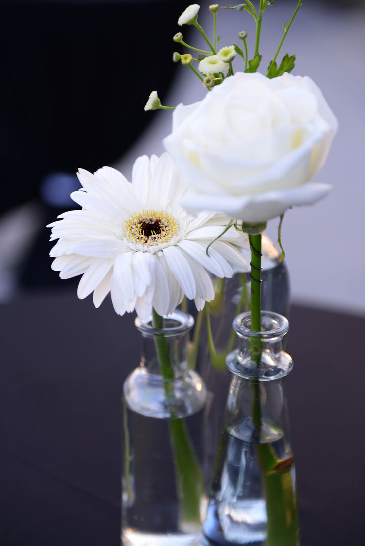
[request] the bottle lip ring at (x=170, y=325) further than 9.5 in from cam
(Y/N)
[reply] Y
[request] How far is the bottle lip ring at (x=170, y=325) located from the yellow pollen ring at (x=151, y=227) (inches)? Round it.
[reply] I get 2 in.
[request] Checking: how far is point (x=159, y=468) from the white gerbera daisy at (x=143, y=241) (inches)? Round it.
[reply] They're about 5 in apart.
[request] Measure the straight-line distance from point (x=357, y=424) to point (x=102, y=391). Use inches. Round it.
[reply] It comes to 6 in.
